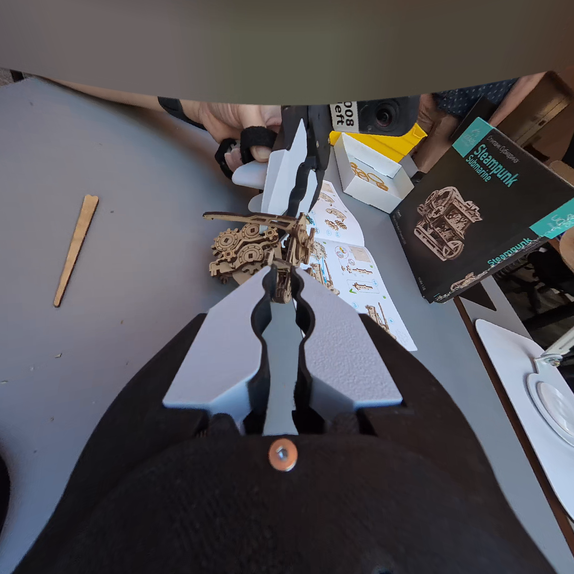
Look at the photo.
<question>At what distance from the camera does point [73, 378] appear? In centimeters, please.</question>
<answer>Roughly 13 centimetres.</answer>
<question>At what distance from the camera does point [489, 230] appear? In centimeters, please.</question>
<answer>Roughly 27 centimetres.</answer>
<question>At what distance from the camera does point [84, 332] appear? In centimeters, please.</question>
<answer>Roughly 15 centimetres.</answer>
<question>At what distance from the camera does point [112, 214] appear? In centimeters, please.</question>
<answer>Roughly 20 centimetres.</answer>
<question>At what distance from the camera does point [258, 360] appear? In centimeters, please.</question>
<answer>Roughly 8 centimetres.</answer>
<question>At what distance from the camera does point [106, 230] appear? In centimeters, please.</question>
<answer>Roughly 19 centimetres.</answer>
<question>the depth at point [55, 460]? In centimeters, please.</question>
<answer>Roughly 11 centimetres.</answer>
